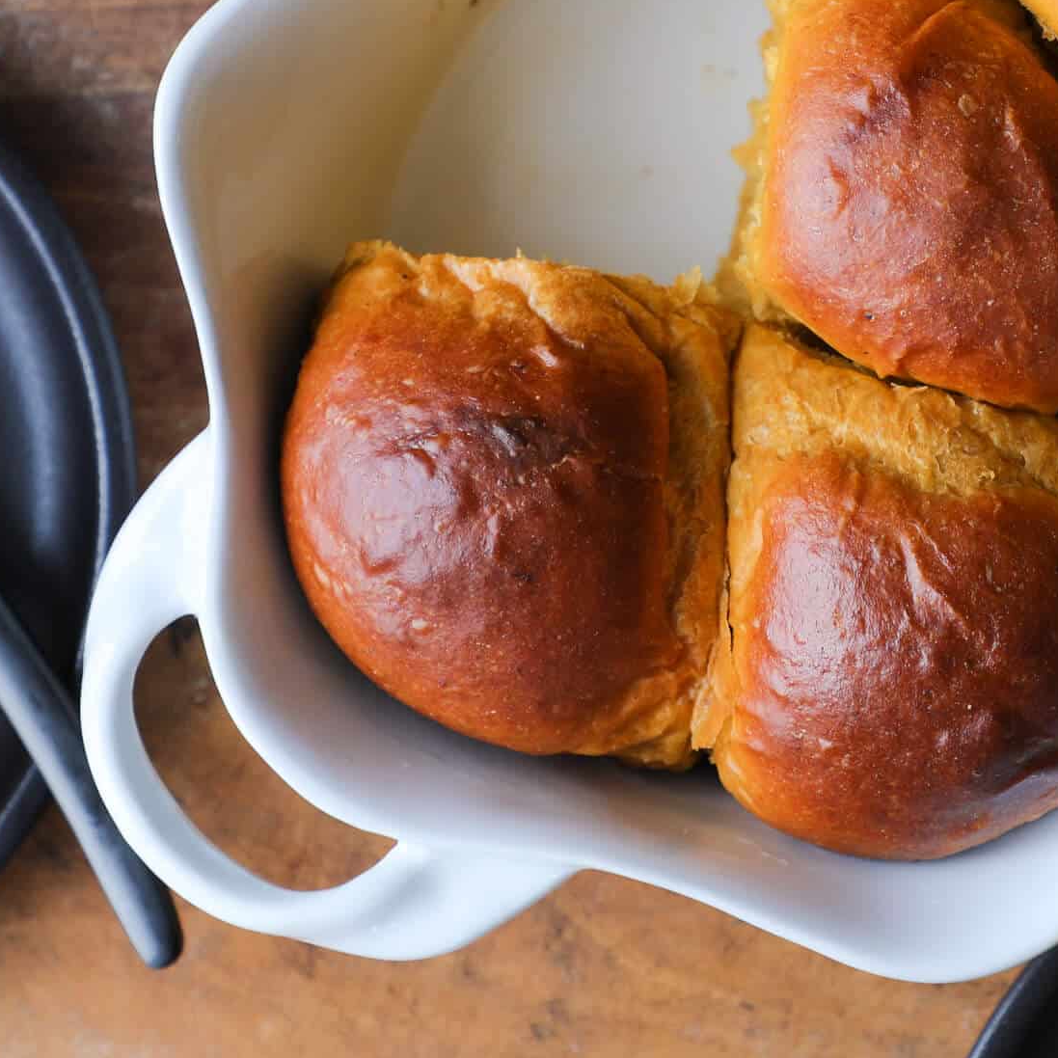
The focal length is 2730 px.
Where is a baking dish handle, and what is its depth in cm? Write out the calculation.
Location: (168, 835)
Edges: (97, 583), (413, 958)
Span in pixels = sqrt((413 - 97)^2 + (958 - 583)^2) = 490 px
Physical span ≈ 6.9 cm
Distance from the camera = focal length * physical span / span in pixels = 2730 * 6.9 / 490 = 38.4 cm
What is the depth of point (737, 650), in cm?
37.3
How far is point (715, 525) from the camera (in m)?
0.38
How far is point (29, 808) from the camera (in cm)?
43.7
